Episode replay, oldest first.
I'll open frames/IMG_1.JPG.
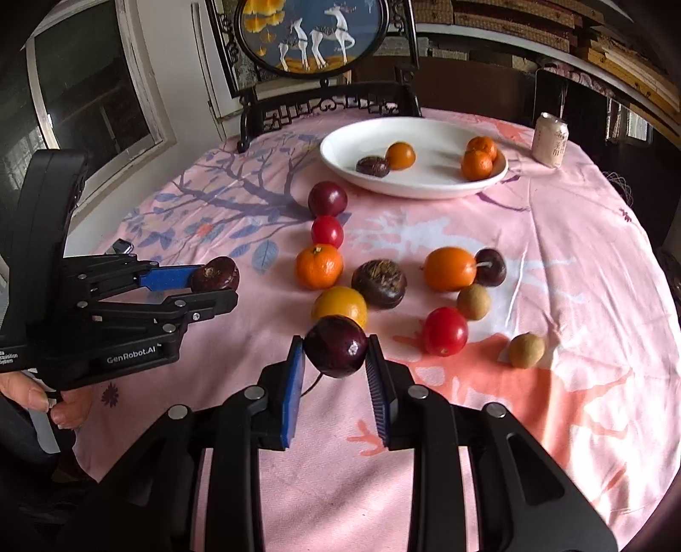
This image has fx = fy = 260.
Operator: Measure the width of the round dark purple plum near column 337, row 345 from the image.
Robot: 2.8 centimetres
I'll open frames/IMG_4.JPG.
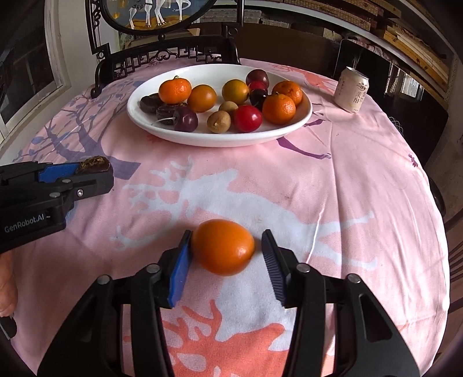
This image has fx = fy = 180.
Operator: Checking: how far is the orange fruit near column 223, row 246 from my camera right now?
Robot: 9.7 centimetres
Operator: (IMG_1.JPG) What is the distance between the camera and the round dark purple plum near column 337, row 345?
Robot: 10.8 centimetres
